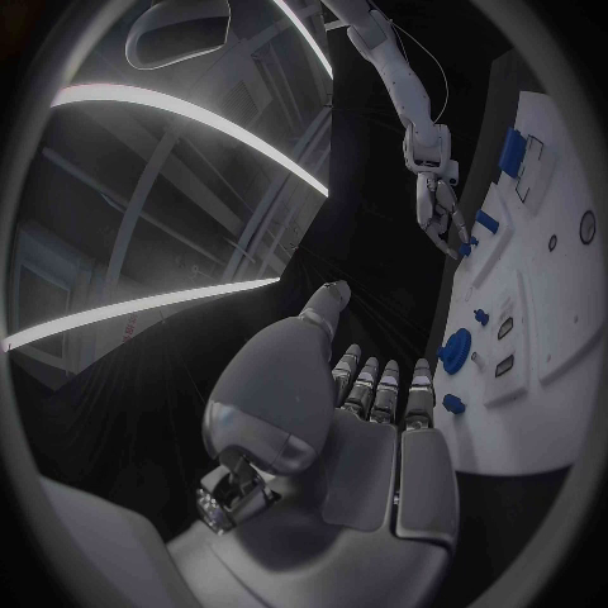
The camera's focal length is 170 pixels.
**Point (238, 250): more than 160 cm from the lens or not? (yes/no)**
Yes.

